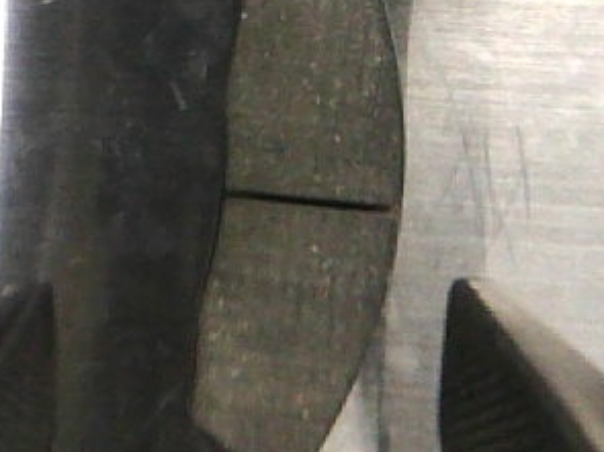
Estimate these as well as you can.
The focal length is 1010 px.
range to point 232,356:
19.7 cm.
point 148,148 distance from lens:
20.3 cm.
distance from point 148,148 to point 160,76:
1.5 cm.
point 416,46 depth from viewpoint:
19.7 cm.
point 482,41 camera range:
19.7 cm.
